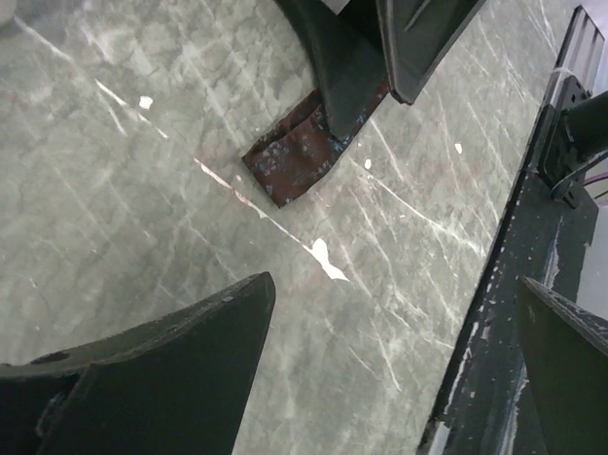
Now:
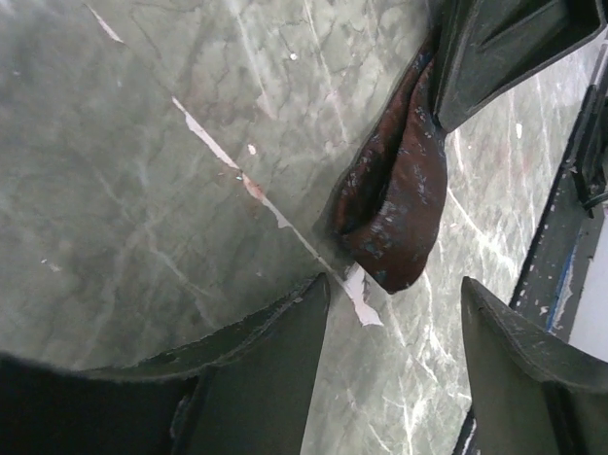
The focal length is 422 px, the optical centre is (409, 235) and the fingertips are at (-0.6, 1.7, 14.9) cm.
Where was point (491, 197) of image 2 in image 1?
[439, 197]
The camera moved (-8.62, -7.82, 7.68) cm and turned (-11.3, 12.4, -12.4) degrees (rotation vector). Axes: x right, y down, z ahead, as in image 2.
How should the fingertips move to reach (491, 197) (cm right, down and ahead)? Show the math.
Match in image 1: (439, 197)
Lens distortion: small
Without the rotation = (439, 197) rotated by (11.3, -12.4, 12.4) degrees = (364, 108)
Disparity in x = 364 − 491 = -127 px
Pixels from centre = 364 − 409 = -45 px
Depth = (focal length × move right − pixels from centre × move ahead) / disparity = (422 × (-8.62) − (-45) × 7.68) / (-127) = (-3637.64 − (-345.6)) / (-127) = -3292.04 / (-127) = 25.9 cm
Right of the camera = (x − centre x) × depth / focal length = (491 − 409) × 25.9 / 422 = 5.0 cm
Down from the camera = (y − centre y) × depth / focal length = (197 − 235) × 25.9 / 422 = -2.3 cm
From the fingertips = (right, down, depth) − fingertips = (5.0, -2.3, 25.9) − (-0.6, 1.7, 14.9) = (5.6, -4.0, 11.0) cm
Between the fingers? no
